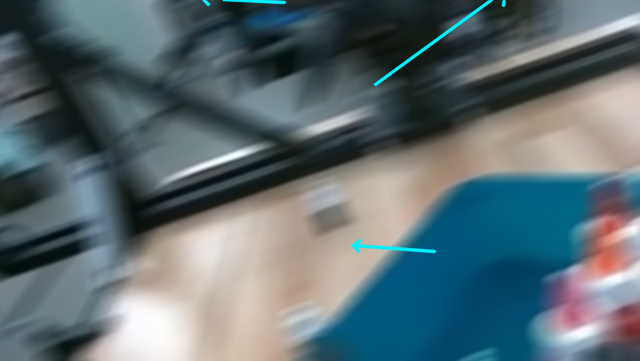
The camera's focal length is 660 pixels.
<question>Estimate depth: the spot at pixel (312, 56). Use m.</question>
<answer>0.559 m.</answer>
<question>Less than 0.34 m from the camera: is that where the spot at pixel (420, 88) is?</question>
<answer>Nope.</answer>
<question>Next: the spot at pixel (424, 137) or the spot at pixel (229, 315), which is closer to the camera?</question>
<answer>The spot at pixel (229, 315).</answer>
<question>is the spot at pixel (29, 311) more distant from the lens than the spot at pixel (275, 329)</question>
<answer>Yep.</answer>
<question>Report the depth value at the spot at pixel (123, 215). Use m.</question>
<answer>0.820 m.</answer>
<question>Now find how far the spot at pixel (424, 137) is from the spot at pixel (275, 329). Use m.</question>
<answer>0.336 m.</answer>
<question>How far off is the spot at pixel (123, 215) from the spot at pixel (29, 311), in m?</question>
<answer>2.431 m.</answer>
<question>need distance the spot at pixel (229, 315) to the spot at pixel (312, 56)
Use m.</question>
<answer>0.231 m.</answer>
